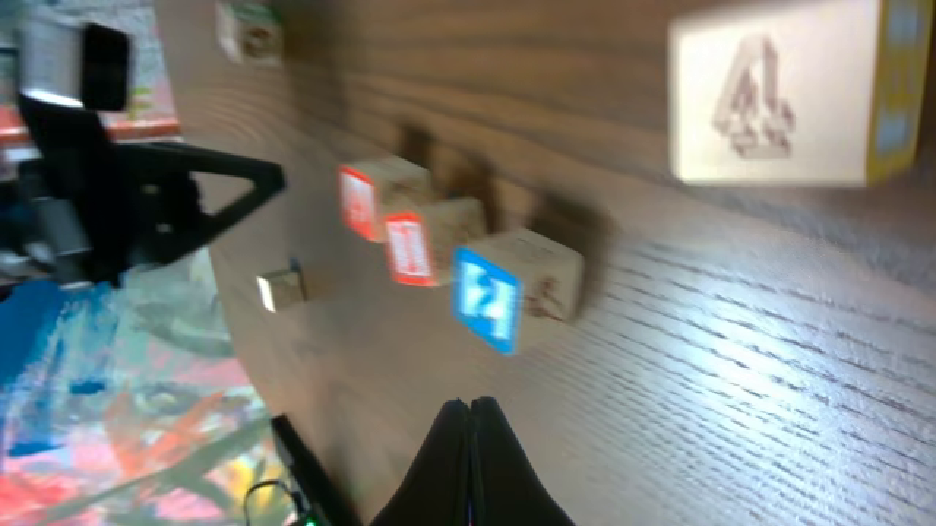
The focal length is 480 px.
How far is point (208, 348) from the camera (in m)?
1.158
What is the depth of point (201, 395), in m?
1.181
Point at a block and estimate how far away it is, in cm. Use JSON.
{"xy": [518, 271], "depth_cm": 14.4}
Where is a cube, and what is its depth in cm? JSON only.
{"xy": [427, 228], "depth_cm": 17.8}
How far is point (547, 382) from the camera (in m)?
0.187
